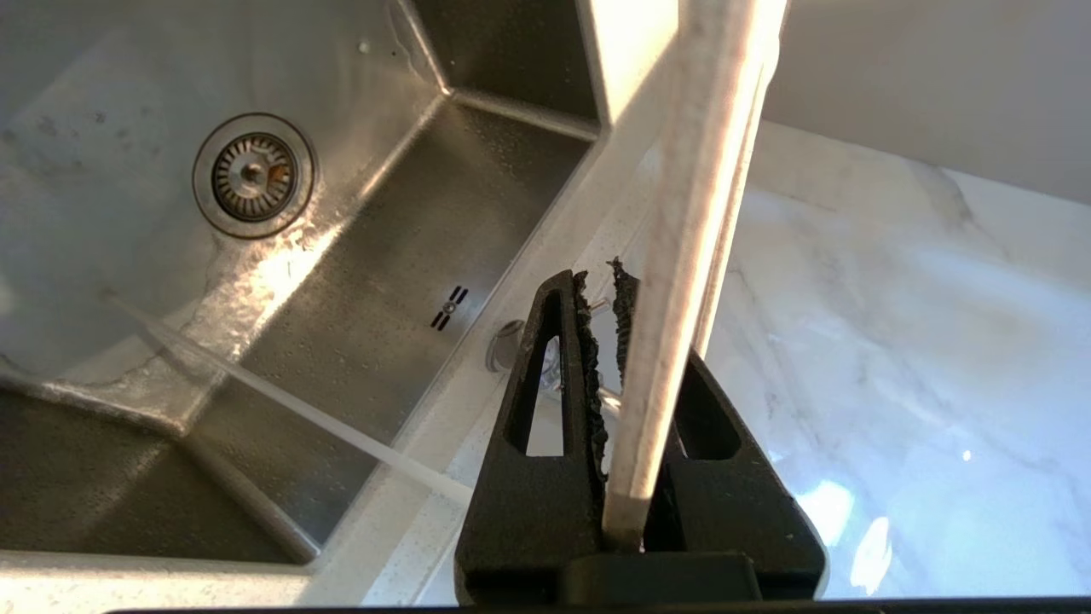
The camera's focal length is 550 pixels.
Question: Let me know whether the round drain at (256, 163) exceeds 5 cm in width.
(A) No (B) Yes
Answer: (B) Yes

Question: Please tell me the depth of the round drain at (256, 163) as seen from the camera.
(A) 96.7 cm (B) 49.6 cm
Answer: (B) 49.6 cm

